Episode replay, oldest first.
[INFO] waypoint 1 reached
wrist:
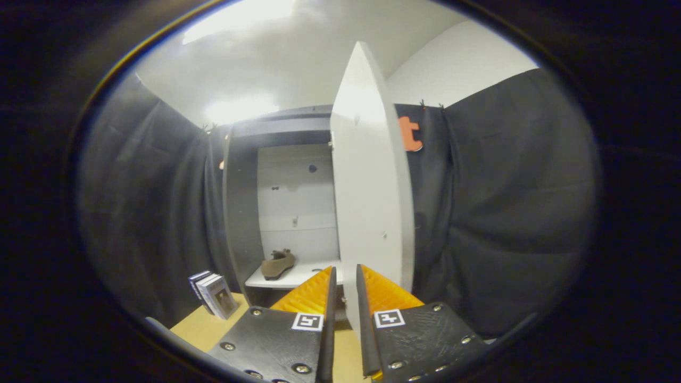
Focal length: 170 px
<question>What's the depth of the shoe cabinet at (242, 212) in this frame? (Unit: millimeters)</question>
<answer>535 mm</answer>
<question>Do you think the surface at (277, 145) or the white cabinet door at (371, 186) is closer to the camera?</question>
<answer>the white cabinet door at (371, 186)</answer>
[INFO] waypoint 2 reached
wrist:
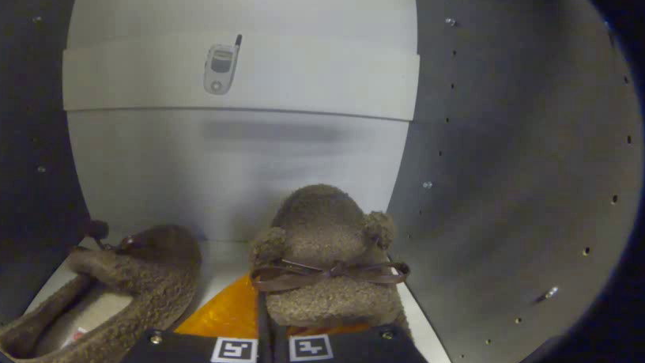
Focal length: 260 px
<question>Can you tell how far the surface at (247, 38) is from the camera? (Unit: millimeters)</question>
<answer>170 mm</answer>
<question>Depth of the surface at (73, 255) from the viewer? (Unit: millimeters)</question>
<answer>97 mm</answer>
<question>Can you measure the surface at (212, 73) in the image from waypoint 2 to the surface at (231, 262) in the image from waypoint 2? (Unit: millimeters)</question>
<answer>200 mm</answer>
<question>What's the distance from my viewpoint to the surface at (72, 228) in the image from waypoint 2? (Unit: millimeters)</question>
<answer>174 mm</answer>
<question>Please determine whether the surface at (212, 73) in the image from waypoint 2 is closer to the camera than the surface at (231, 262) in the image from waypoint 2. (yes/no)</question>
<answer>yes</answer>
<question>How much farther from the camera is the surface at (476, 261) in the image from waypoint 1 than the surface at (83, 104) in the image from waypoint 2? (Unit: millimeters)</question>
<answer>537 mm</answer>
